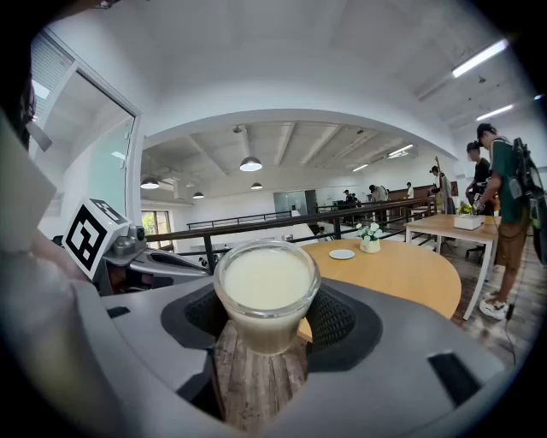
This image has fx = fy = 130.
So how far away from us is point (156, 202) in this picture in m? Roughly is fine. Reply in plain English.
=> Somewhere near 4.1 meters.
Please compute the straight-line distance between the dish at (342, 254) and point (190, 199). [m] Roughly is fine. Reply in plain English.
=> It's about 7.3 meters.
How much distance separates the camera from point (356, 156) in m? Roughly is fine. Reply in plain English.
=> Depth: 5.5 meters.
